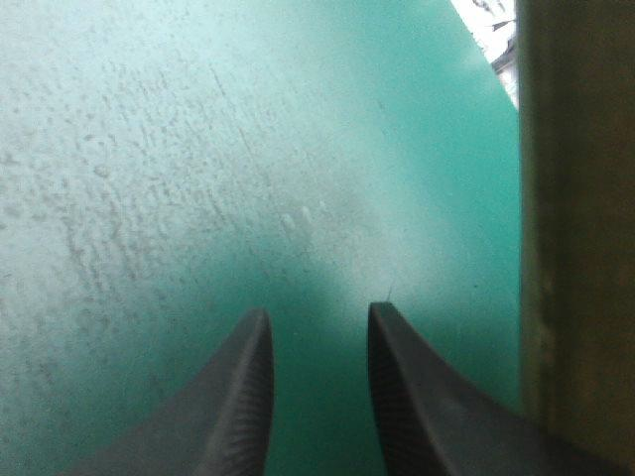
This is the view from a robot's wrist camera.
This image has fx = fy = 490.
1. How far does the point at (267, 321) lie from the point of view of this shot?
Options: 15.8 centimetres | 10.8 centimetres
10.8 centimetres
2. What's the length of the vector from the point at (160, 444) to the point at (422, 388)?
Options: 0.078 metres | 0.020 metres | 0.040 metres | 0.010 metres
0.040 metres
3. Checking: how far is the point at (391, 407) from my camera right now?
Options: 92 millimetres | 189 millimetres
92 millimetres
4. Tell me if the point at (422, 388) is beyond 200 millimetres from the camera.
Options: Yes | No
No
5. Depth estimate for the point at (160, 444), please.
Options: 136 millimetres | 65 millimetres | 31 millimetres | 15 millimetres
65 millimetres
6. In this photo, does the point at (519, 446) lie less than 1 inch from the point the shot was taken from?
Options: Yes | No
No
